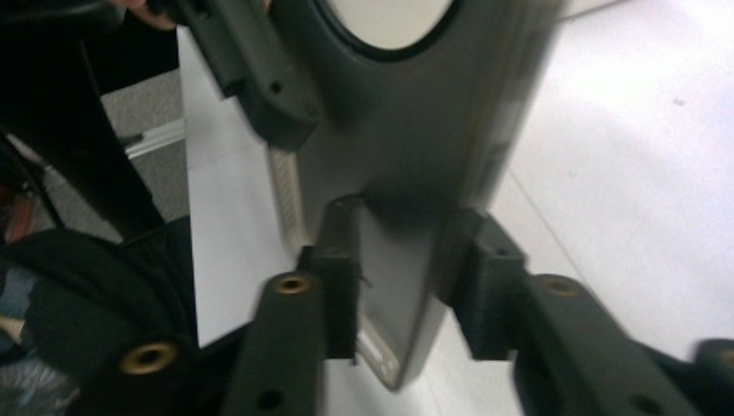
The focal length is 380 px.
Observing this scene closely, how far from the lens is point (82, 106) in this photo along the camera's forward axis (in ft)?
1.128

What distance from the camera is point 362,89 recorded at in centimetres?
9.0

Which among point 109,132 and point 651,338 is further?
point 109,132

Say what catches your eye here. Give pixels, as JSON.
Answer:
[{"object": "plate", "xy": [390, 130]}]

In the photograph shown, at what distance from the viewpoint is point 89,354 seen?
22.7 cm

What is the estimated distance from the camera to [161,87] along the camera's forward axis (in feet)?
4.841

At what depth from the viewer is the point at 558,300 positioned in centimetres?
6.5

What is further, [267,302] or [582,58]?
[582,58]

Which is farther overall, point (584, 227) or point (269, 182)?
point (269, 182)

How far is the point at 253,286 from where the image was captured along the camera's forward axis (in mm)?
215

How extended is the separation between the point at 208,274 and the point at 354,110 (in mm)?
168

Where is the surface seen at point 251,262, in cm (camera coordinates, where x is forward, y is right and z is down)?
(22.4, -6.8, 3.3)

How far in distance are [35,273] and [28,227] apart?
1.329 m

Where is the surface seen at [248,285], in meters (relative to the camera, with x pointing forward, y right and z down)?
(0.217, -0.068, 0.045)

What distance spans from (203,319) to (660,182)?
10.51 inches

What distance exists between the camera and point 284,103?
0.087 metres

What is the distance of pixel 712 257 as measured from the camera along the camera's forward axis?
18.5 centimetres

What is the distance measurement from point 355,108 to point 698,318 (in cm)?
19.0
